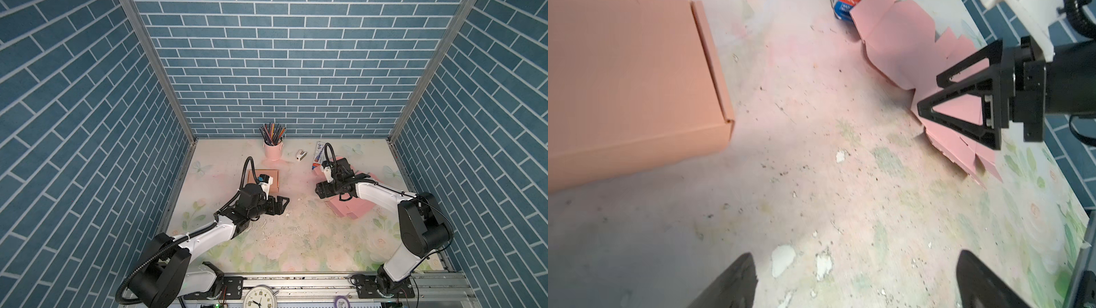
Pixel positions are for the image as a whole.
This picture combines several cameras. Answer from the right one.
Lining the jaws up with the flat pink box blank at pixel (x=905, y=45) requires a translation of 9.2 centimetres right and 2.7 centimetres up.
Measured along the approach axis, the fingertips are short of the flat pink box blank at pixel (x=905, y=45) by 35.1 centimetres.
